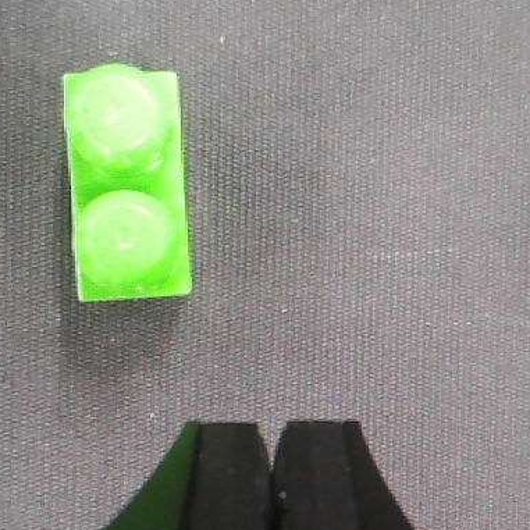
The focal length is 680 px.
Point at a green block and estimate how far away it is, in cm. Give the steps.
Position in the image: (123, 107)
Edge pixels: (118, 65), (134, 296)
Size in pixels = √((134 - 118)² + (296 - 65)²) = 232 px
Physical size ≈ 6.3 cm
Distance = focal length · physical size / size in pixels = 680 · 6.3 / 232 = 18.5 cm
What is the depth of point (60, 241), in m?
0.227
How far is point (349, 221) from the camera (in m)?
0.237
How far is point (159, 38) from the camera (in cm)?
22.8
